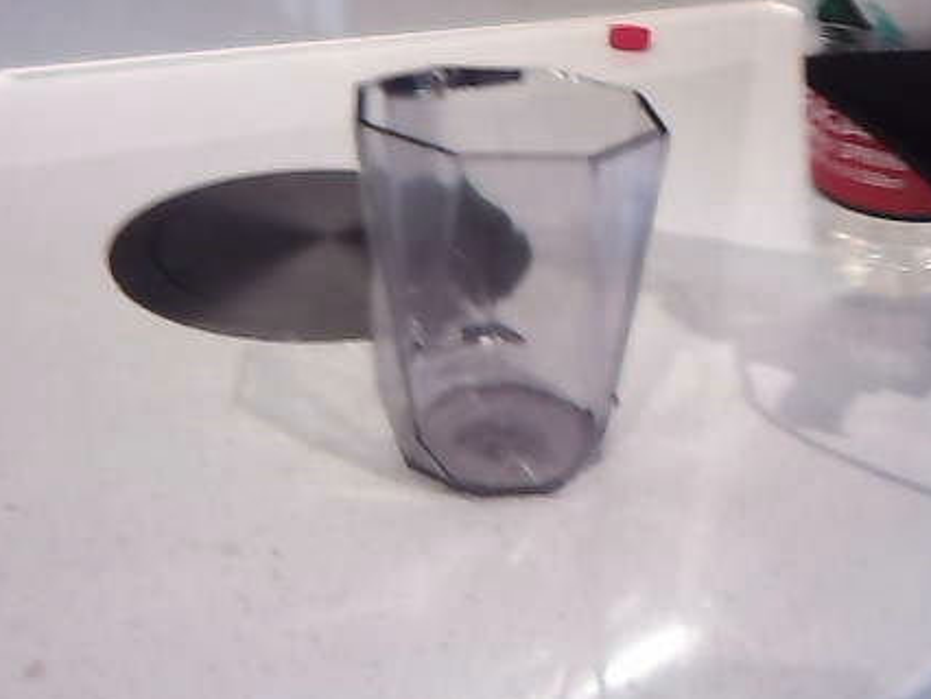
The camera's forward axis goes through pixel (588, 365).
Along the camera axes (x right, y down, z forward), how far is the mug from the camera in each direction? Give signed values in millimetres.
-21, -22, 249
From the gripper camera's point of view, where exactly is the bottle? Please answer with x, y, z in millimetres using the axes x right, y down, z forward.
104, -68, 345
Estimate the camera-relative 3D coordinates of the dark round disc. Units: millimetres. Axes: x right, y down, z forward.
-134, -45, 402
